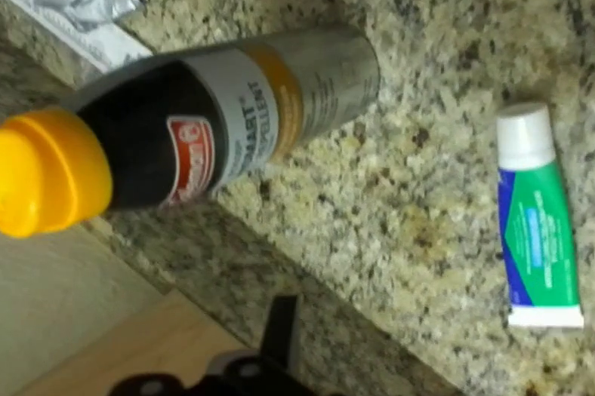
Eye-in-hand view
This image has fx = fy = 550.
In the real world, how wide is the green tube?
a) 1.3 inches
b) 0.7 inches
a
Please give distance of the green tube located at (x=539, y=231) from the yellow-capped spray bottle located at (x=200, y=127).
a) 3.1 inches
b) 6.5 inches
b
